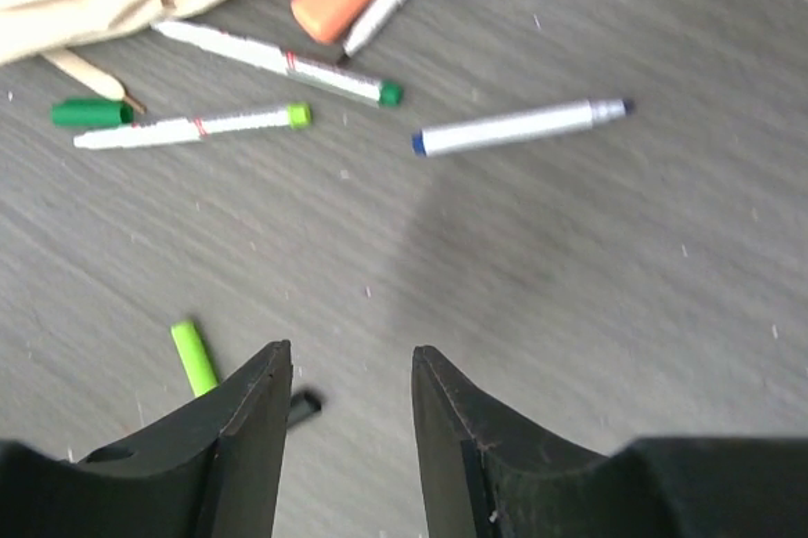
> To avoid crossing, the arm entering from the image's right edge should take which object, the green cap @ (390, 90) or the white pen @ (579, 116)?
the white pen
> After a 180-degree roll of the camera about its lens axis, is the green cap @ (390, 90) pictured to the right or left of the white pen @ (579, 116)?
right
